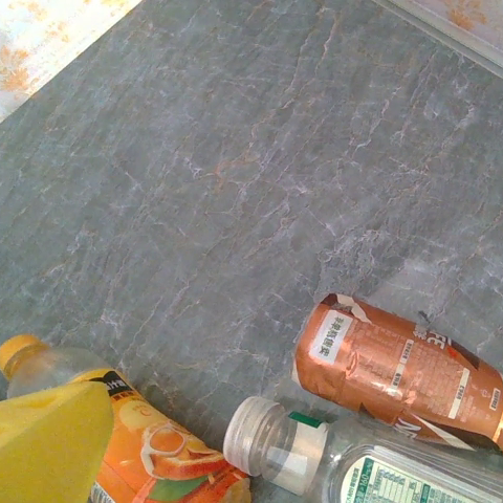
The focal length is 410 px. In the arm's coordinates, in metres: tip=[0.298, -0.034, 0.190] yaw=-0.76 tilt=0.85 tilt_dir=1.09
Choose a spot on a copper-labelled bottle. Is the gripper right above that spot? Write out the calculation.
Copper-labelled bottle: pixel (414, 378)
Spot straight below the gripper: (388, 401)
Error right in the picture ≈ 0.014 m
Error up in the picture ≈ 0.010 m
Picture right, in the arm's axes = (cos(yaw), sin(yaw)) = (cos(-0.76), sin(-0.76)) = (0.725, -0.689)
Picture up, in the arm's axes = (-sin(yaw), cos(yaw)) = (0.689, 0.725)
Move = error right × picture right + error up × picture up = 0.014 × (0.725, -0.689) + 0.010 × (0.689, 0.725) = (0.017, -0.002) m
New position = tip + move = (0.298, -0.034) + (0.017, -0.002) = (0.315, -0.036) m
Length of the move = √(0.017² + (-0.002)²) = 0.017 m
Lined up (within 0.02 m)? 0.017 < 0.02, so yes
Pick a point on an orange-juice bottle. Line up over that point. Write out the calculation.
Orange-juice bottle: pixel (147, 445)
Spot straight below the gripper: (388, 401)
Error right in the picture ≈ -0.136 m
Error up in the picture ≈ -0.025 m
Picture right, in the arm's axes = (cos(yaw), sin(yaw)) = (cos(-0.76), sin(-0.76)) = (0.725, -0.689)
Picture up, in the arm's axes = (-sin(yaw), cos(yaw)) = (0.689, 0.725)
Move = error right × picture right + error up × picture up = -0.136 × (0.725, -0.689) + (-0.025) × (0.689, 0.725) = (-0.116, 0.076) m
New position = tip + move = (0.298, -0.034) + (-0.116, 0.076) = (0.182, 0.042) m
Length of the move = √((-0.116)² + 0.076²) = 0.139 m
Lined up before moving (within 0.02 m)? 0.139 ≥ 0.02, so no
